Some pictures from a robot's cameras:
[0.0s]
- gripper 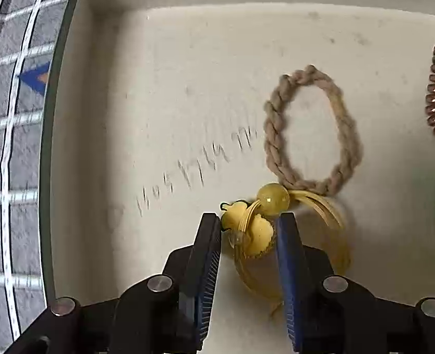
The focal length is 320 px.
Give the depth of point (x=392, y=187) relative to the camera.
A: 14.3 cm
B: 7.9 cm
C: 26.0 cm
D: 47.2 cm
A
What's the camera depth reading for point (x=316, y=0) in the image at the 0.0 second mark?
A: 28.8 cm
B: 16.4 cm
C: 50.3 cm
B
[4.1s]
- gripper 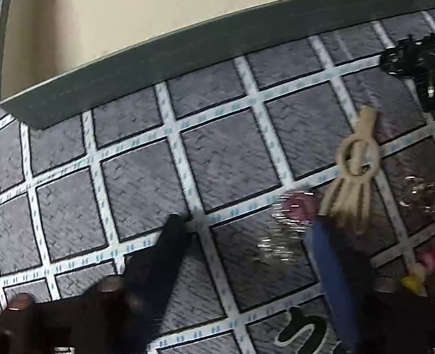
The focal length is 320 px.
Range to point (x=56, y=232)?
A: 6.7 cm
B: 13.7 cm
B
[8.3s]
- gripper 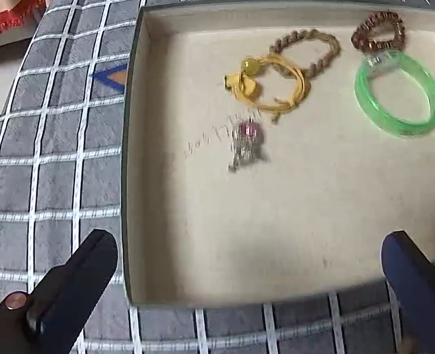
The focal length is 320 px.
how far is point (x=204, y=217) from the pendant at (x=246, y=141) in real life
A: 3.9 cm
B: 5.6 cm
B
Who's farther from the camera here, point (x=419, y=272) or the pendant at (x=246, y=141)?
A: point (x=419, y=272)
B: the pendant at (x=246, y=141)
B
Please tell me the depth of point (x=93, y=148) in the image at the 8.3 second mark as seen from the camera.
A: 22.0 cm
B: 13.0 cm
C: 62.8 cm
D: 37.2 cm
A
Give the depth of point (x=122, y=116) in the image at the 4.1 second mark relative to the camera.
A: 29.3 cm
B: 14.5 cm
B
